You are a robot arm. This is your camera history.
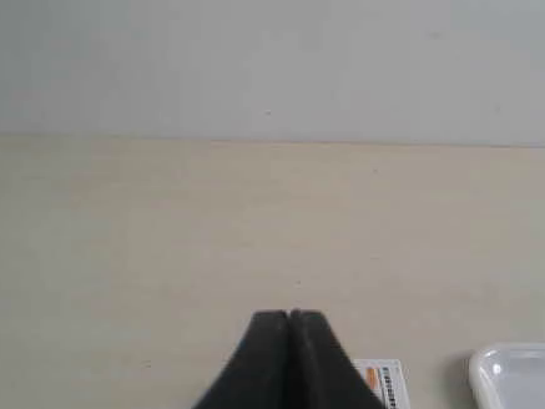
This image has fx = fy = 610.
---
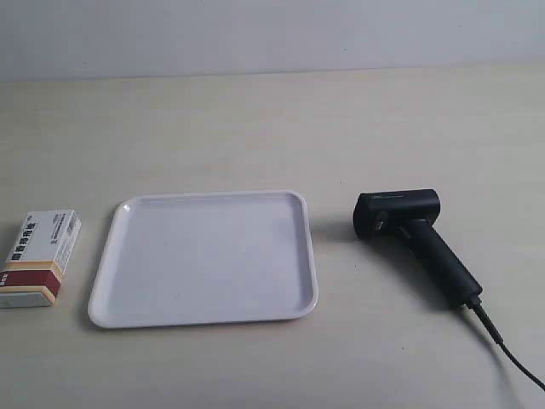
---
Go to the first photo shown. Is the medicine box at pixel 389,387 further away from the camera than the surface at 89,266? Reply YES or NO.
NO
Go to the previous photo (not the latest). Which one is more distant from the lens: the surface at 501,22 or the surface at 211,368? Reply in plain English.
Of the pair the surface at 501,22 and the surface at 211,368, the one farther out is the surface at 501,22.
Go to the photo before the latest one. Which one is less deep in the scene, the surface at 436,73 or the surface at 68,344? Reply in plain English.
Between the surface at 436,73 and the surface at 68,344, the lens is nearest to the surface at 68,344.
